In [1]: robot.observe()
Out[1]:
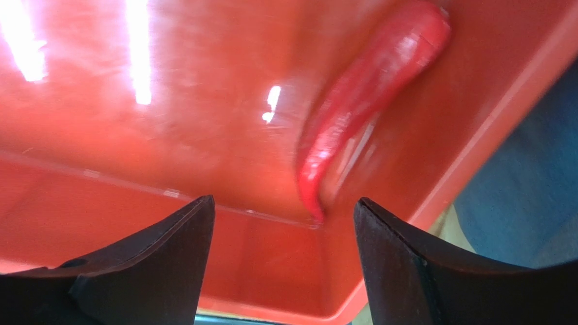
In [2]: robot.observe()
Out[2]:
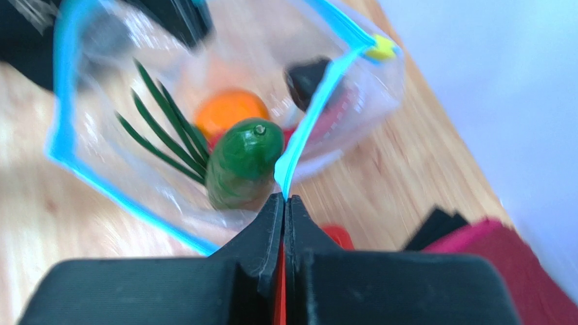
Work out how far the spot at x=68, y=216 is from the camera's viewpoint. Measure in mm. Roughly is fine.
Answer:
approx. 425 mm
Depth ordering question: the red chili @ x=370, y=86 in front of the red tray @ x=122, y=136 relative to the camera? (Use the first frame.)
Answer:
yes
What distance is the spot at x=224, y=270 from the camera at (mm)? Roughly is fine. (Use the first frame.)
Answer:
approx. 203 mm
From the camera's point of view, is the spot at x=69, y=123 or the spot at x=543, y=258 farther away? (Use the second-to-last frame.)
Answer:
the spot at x=69, y=123
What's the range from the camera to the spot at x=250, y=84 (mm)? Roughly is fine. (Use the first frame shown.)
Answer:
approx. 190 mm
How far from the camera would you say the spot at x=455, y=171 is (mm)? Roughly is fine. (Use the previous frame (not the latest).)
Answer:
approx. 135 mm
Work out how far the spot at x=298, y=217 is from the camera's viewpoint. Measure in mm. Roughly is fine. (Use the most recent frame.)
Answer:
approx. 110 mm
